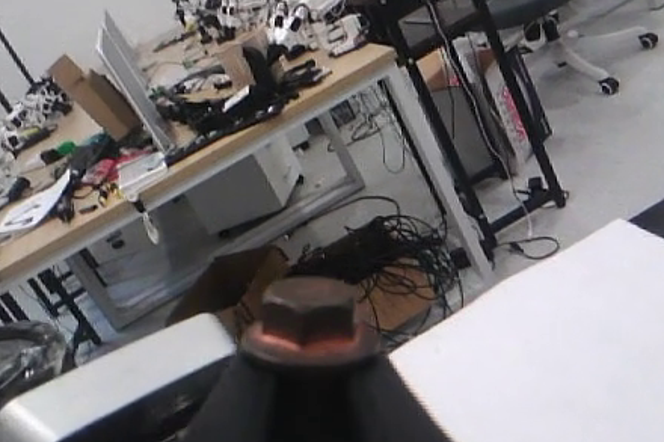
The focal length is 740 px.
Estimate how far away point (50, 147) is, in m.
2.687
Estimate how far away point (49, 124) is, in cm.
312.5
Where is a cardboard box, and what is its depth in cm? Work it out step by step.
Location: (91, 91)
Edges: (58, 58), (130, 130)
Span in the image = sqrt((130 - 58)**2 + (130 - 58)**2) = 102 px
Physical span ~ 27.2 cm
Distance from the camera = focal length * physical span / span in the image = 740 * 27.2 / 102 = 197.3 cm
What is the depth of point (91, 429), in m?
0.199
